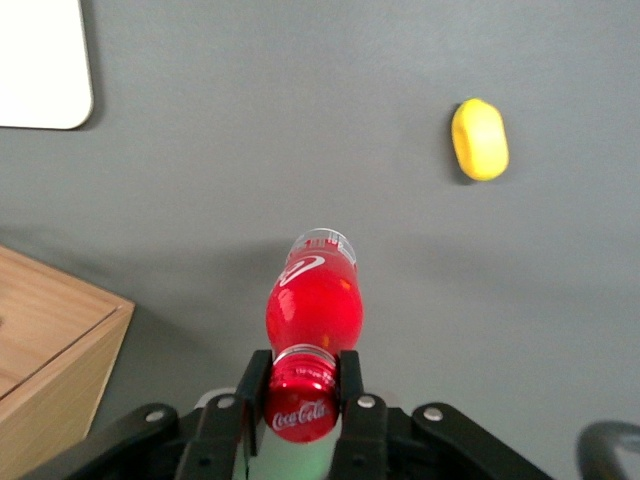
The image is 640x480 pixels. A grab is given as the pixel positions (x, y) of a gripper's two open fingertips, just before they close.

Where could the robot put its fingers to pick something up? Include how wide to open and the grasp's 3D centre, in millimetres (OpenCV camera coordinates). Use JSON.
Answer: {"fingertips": [[440, 123], [509, 158]], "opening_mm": 85, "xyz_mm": [161, -106, 410]}

